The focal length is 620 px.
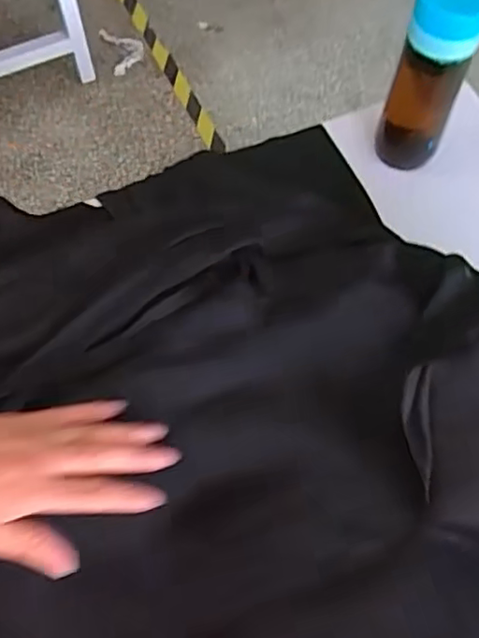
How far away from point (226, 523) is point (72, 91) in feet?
5.125

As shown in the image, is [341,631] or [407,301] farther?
[407,301]

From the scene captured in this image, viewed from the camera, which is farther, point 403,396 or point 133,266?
point 133,266

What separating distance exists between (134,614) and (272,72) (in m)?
1.565

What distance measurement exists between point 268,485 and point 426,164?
417 mm

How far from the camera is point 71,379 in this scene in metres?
0.527

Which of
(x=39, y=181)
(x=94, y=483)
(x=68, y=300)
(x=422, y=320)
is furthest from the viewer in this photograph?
(x=39, y=181)

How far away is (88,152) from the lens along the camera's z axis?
1676mm

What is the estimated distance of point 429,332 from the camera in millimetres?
494

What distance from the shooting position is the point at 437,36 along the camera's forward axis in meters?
0.543

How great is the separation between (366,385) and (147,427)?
0.565 ft

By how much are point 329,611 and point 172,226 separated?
36.4cm

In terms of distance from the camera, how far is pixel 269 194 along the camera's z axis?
0.649 metres

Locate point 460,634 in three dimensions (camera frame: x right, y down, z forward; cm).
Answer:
(14.1, 20.1, 38.6)

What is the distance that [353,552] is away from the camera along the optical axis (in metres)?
0.421

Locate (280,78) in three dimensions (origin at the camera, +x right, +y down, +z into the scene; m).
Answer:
(0.107, -0.634, 1.692)

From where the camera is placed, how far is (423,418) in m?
0.461

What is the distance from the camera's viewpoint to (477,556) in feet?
1.334

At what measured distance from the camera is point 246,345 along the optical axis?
510 millimetres

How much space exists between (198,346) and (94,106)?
1365mm

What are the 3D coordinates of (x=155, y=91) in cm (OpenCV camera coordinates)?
(-22.7, -61.5, 173.2)

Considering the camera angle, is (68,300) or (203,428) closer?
(203,428)

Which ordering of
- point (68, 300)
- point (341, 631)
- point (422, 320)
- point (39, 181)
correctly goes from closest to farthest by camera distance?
1. point (341, 631)
2. point (422, 320)
3. point (68, 300)
4. point (39, 181)
